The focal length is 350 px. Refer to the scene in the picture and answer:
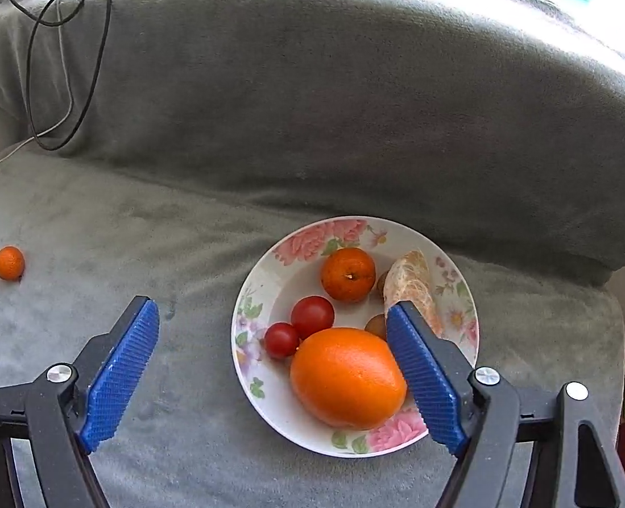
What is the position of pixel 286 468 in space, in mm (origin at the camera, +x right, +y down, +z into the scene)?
(-14, 157, 220)

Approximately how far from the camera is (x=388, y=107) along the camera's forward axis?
0.22 metres

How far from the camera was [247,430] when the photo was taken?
0.761 ft

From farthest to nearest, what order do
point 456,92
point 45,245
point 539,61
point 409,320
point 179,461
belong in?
point 45,245 > point 179,461 > point 456,92 > point 539,61 > point 409,320

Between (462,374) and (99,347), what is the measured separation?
95 millimetres

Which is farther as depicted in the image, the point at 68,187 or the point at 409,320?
the point at 68,187

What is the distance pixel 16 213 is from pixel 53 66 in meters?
0.18

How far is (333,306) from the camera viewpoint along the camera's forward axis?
27.5cm

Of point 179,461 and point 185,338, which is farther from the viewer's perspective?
point 185,338

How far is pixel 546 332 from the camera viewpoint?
266 mm

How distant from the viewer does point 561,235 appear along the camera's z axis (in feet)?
0.85

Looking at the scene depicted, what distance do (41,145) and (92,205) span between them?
0.17m

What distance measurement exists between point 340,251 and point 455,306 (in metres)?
0.10

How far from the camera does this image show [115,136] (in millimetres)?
332

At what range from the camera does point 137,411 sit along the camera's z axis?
0.754 feet

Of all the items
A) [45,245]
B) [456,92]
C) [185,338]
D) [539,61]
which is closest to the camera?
[539,61]

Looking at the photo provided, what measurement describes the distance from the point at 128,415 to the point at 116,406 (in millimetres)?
199

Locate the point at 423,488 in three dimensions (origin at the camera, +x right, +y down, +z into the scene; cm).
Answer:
(8.9, 17.9, 21.2)

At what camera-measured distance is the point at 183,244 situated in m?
0.30

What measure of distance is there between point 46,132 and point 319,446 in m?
0.48

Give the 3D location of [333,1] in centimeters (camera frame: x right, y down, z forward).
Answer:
(1.7, -14.4, 16.4)

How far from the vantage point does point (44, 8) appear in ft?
0.57
